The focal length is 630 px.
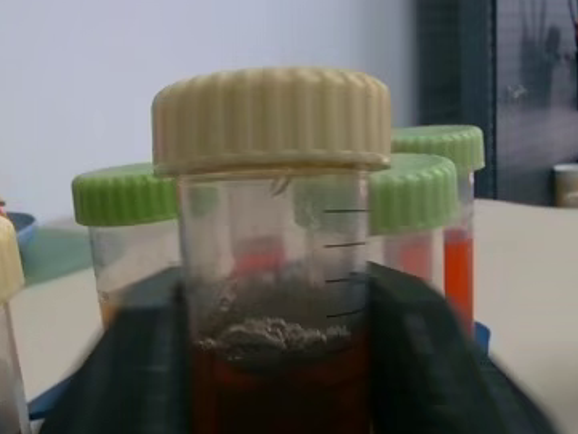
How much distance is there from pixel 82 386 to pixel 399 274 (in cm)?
4.6

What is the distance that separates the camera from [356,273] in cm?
8.5

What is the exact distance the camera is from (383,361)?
82 millimetres

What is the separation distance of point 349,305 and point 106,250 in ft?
0.323

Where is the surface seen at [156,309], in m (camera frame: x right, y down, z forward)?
(-0.017, 0.012, 0.080)

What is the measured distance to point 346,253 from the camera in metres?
0.083

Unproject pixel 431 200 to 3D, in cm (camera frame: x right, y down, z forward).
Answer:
(3.0, -0.3, 13.9)

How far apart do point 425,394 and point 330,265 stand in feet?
0.065

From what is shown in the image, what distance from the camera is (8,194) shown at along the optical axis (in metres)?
0.676

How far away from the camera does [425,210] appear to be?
0.454 feet

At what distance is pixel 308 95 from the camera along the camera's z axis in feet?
0.251

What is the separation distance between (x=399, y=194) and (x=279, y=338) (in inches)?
2.54

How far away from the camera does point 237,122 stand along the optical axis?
0.076m

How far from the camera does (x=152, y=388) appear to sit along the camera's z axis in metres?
0.067

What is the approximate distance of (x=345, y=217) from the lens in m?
0.083

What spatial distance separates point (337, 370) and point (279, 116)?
0.033 meters

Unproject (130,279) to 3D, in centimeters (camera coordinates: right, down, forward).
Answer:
(-4.3, 1.7, 16.6)
